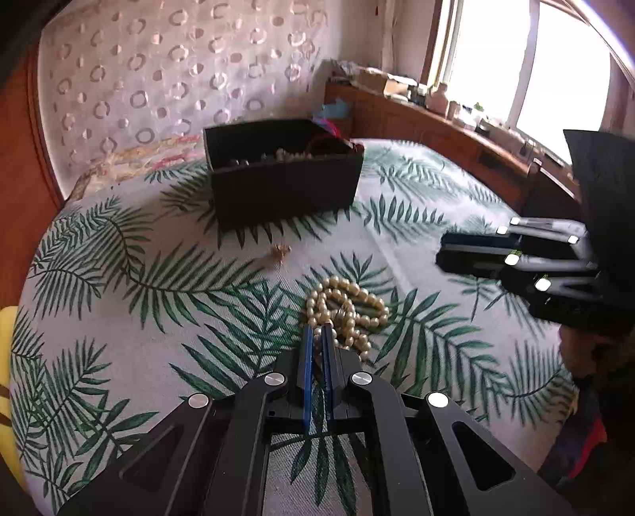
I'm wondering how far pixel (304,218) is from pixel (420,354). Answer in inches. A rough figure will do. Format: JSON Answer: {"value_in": 6}
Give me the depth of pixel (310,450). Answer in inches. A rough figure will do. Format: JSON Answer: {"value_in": 4}
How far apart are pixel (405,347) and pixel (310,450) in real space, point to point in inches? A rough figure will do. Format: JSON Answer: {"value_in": 3}
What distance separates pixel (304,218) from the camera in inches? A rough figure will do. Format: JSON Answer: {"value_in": 8}
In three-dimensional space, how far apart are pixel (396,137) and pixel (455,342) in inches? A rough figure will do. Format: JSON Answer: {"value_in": 64}
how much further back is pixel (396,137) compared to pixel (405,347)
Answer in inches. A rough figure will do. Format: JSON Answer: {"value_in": 50}
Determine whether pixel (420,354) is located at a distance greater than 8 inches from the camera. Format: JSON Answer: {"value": false}
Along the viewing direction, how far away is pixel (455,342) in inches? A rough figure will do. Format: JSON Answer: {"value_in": 6}
